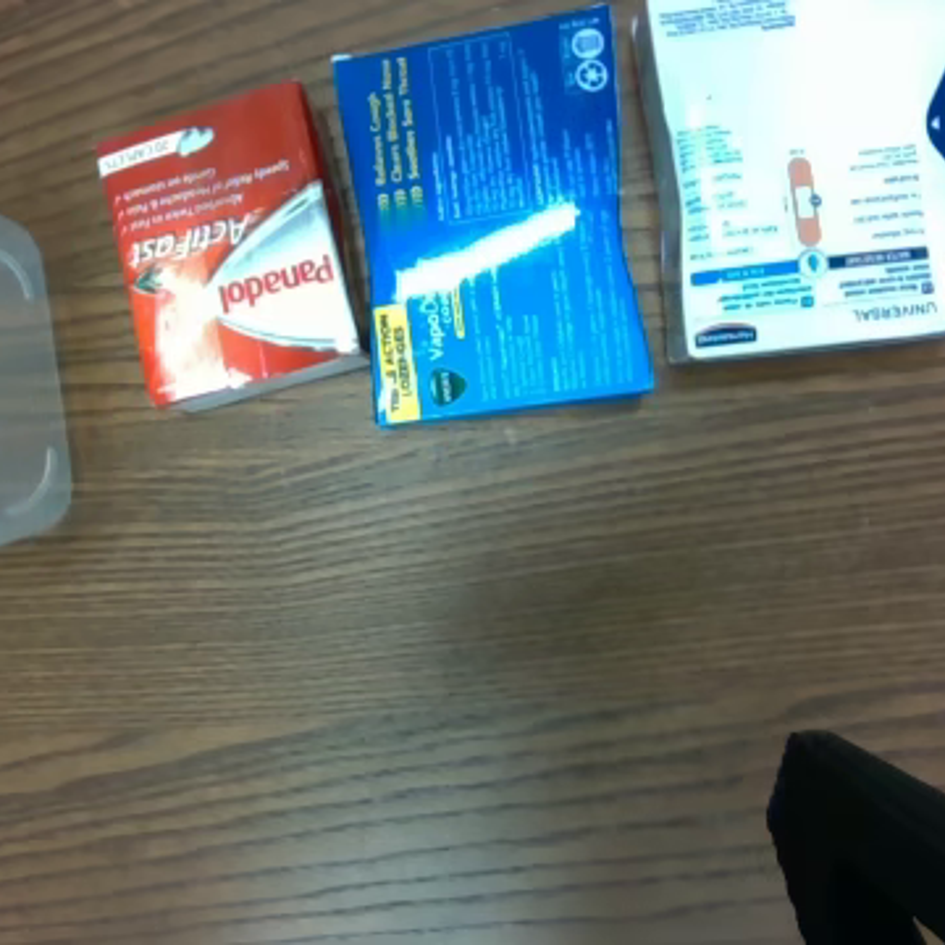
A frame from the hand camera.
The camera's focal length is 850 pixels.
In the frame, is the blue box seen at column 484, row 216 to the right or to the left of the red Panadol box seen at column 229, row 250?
right

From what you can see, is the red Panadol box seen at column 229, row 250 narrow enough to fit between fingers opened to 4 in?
yes

